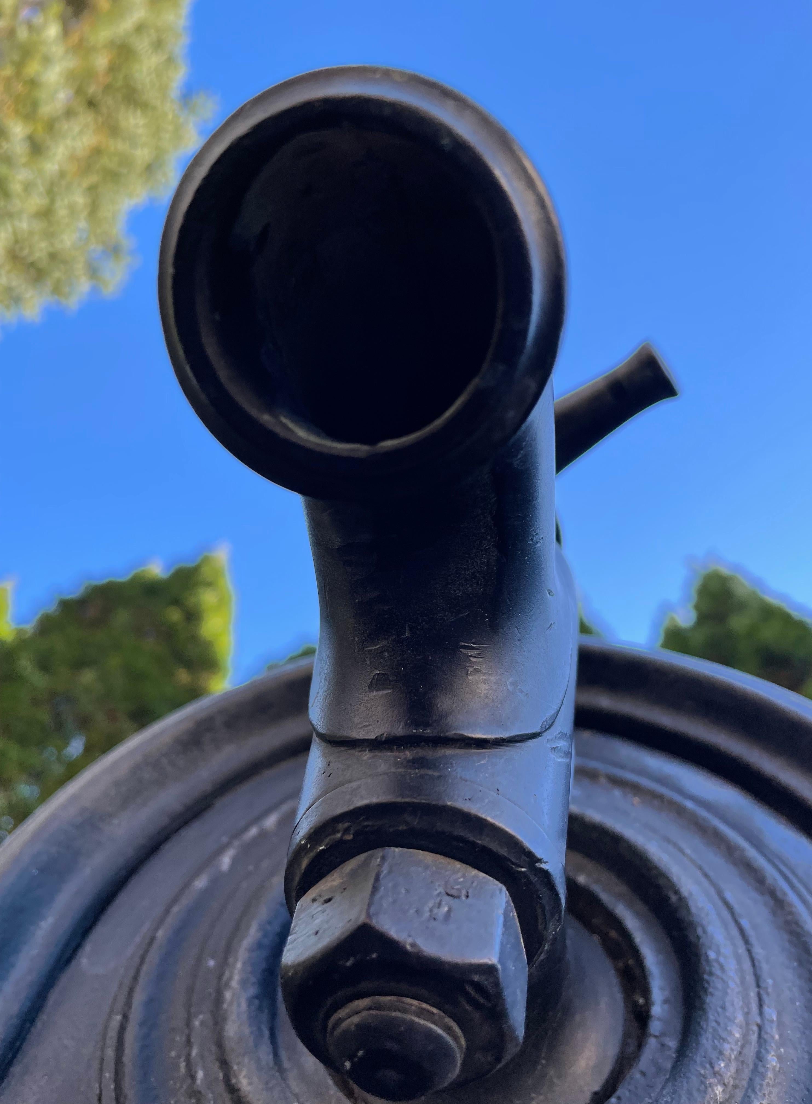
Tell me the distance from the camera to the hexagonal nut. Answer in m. 0.128
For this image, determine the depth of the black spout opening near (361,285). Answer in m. 0.133
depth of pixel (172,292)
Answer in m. 0.123
